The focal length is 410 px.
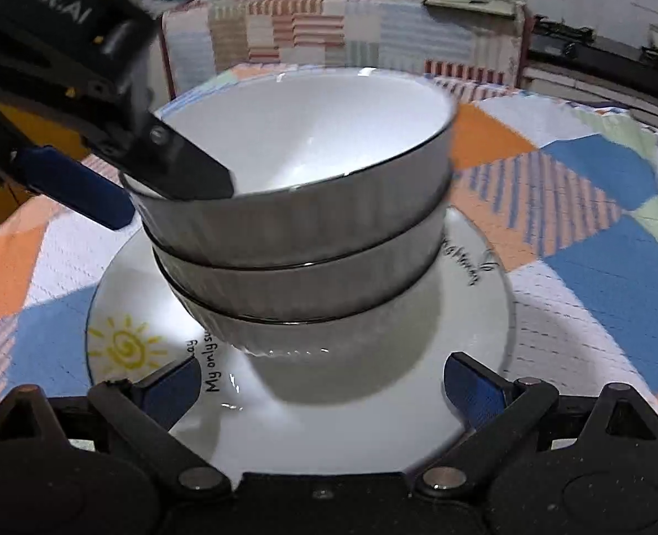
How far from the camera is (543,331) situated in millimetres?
223

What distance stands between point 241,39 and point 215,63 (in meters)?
0.178

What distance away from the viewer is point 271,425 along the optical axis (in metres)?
0.166

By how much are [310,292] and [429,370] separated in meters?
0.086

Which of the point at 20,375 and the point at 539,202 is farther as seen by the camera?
the point at 539,202

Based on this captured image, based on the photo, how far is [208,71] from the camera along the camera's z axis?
1503 mm

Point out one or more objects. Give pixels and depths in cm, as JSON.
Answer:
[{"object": "white plate", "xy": [471, 326], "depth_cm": 18.8}]

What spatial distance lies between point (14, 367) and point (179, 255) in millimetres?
210

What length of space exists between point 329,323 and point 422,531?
0.282 feet

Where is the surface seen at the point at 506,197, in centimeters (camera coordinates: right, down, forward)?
(15.0, -5.9, 32.5)

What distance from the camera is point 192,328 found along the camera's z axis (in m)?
0.204

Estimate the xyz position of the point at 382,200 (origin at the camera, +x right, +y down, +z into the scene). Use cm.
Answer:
(1.4, -1.8, 10.8)

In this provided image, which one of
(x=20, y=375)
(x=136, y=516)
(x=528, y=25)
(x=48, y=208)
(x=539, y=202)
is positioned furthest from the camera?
(x=528, y=25)

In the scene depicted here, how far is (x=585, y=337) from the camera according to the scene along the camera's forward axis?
0.216 meters

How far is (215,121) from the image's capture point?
17.6 centimetres

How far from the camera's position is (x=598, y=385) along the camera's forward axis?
19.1 centimetres

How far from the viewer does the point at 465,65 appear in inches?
42.62

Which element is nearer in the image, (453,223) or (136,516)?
(136,516)
